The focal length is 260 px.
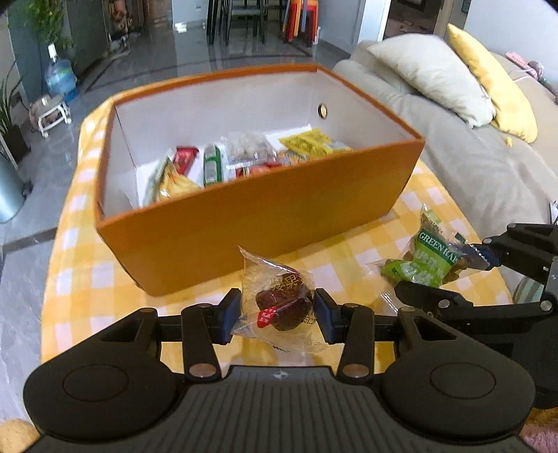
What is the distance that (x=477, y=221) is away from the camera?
1.418 feet

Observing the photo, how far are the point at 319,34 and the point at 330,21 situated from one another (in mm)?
277

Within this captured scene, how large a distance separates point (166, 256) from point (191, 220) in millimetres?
41

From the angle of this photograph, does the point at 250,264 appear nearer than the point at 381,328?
No

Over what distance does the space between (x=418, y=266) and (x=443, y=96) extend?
0.66 meters

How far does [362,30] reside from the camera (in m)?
1.66

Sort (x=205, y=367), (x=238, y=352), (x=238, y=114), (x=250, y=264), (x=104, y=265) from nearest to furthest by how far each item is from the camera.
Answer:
(x=205, y=367) → (x=250, y=264) → (x=238, y=352) → (x=104, y=265) → (x=238, y=114)

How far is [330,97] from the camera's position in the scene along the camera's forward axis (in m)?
0.33

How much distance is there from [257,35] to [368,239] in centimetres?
306.9

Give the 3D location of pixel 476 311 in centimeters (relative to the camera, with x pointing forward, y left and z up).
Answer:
(10.0, -10.0, -3.9)

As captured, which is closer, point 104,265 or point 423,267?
point 423,267

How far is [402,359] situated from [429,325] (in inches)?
1.13

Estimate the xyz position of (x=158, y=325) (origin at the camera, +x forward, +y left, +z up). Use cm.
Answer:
(8.8, 4.7, -3.5)

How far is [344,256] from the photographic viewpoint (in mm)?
267

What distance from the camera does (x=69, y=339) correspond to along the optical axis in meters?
0.18

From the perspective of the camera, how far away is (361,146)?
31.6 centimetres

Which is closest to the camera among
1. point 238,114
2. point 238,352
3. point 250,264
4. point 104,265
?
point 250,264

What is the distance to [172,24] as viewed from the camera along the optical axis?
298.1cm

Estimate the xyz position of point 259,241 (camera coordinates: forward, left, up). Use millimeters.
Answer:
(223, 17, -7)

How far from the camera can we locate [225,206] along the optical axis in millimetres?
171

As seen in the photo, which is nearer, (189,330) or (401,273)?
(189,330)

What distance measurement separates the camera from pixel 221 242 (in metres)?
0.20
